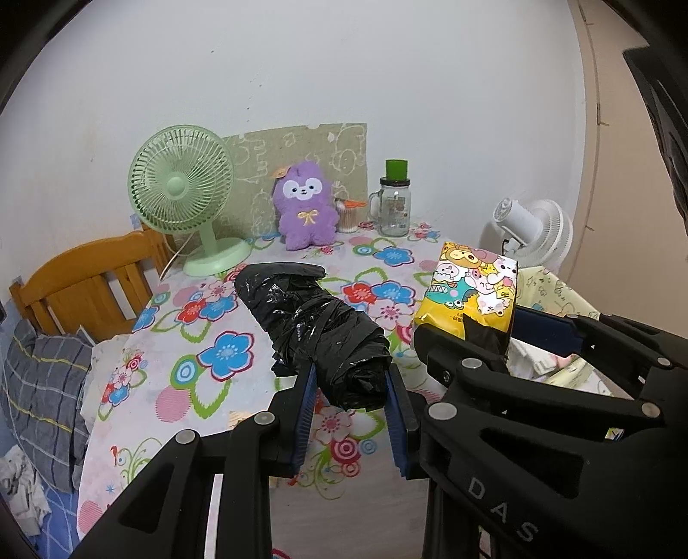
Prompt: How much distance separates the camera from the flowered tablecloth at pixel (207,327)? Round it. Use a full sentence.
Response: From the look of it, the flowered tablecloth at pixel (207,327) is 37 cm from the camera.

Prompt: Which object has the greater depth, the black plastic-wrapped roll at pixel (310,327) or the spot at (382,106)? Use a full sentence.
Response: Of the two, the black plastic-wrapped roll at pixel (310,327) and the spot at (382,106), the farther is the spot at (382,106).

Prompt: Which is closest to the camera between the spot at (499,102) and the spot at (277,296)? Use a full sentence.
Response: Between the spot at (499,102) and the spot at (277,296), the one closer to the camera is the spot at (277,296).

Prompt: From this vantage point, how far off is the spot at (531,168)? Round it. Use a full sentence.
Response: The picture puts the spot at (531,168) at a depth of 74 cm.

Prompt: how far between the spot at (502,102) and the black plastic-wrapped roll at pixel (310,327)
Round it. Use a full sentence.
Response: The 3D distance between the spot at (502,102) and the black plastic-wrapped roll at pixel (310,327) comes to 97 cm.

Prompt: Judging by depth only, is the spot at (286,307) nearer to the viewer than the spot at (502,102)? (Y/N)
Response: Y

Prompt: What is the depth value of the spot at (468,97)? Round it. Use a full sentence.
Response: The distance from the camera to the spot at (468,97) is 56 cm.

